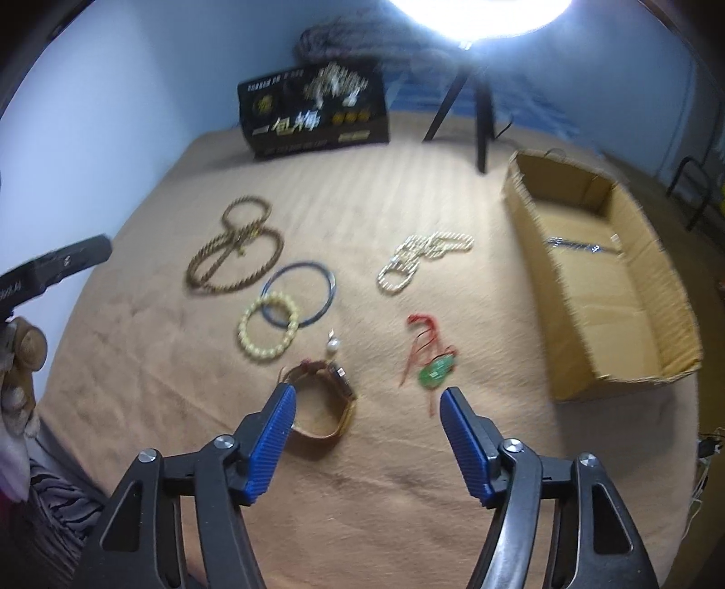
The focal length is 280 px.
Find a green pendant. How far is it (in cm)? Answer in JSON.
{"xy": [434, 373], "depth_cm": 20.1}
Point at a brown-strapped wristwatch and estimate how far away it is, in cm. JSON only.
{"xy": [331, 373], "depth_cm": 19.3}
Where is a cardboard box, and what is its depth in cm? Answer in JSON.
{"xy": [331, 105], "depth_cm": 33.7}
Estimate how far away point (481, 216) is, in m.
0.281
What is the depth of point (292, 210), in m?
0.319
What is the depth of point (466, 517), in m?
0.146
